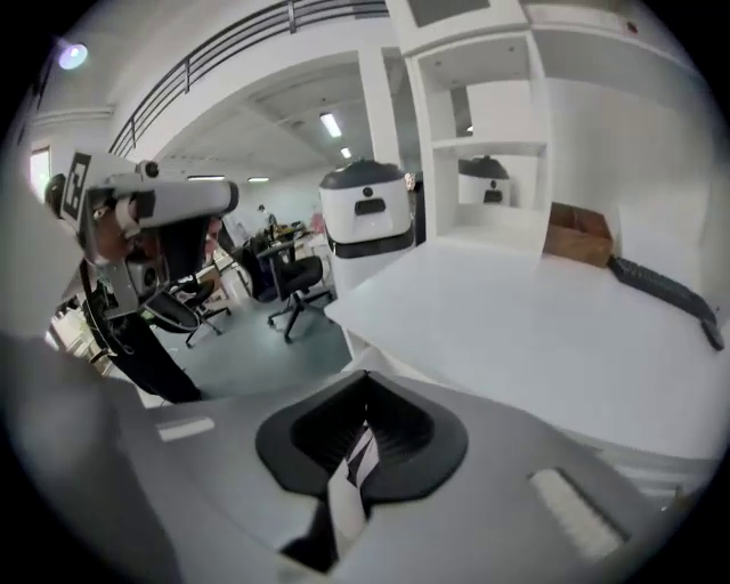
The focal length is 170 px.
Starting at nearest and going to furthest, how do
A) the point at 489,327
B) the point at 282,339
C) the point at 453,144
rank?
1. the point at 489,327
2. the point at 453,144
3. the point at 282,339

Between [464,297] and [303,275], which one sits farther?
[303,275]

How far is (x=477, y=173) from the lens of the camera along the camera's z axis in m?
0.79

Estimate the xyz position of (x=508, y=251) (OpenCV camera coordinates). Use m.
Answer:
(0.334, -0.087, 0.337)

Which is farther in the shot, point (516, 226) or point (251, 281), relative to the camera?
point (251, 281)

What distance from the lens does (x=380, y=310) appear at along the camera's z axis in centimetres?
25.7

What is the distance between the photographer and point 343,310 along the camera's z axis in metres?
0.27

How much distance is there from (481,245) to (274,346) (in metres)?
1.42

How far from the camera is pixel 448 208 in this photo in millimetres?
467

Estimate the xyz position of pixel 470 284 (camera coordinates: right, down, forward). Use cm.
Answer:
(17.5, -0.6, 26.7)

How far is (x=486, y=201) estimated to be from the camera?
883 millimetres

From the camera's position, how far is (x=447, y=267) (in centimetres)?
32.7

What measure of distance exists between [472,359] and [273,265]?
1.10 m

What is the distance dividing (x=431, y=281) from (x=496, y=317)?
0.419 feet

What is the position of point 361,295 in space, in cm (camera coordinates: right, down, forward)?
(-1.1, 1.4, 30.4)

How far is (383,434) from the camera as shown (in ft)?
0.27

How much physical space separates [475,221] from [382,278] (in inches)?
17.76

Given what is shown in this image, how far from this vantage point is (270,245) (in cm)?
114.3

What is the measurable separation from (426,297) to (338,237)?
2.592 feet

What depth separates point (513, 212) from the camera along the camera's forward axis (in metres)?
0.43

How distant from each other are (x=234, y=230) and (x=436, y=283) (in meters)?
1.35

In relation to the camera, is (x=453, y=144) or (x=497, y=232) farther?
(x=497, y=232)

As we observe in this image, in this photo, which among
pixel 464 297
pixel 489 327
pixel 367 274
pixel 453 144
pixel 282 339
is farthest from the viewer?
pixel 282 339
